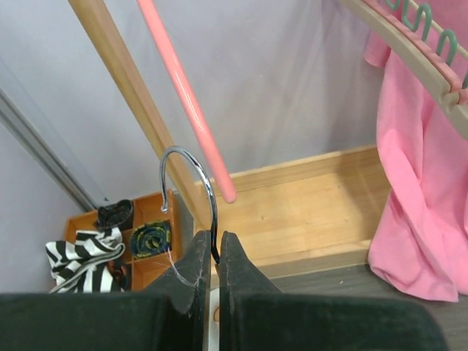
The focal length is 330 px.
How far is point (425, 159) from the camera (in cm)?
52.8
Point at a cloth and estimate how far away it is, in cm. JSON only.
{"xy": [83, 265], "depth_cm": 60.2}
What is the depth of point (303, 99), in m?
0.651
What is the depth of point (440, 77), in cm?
25.7
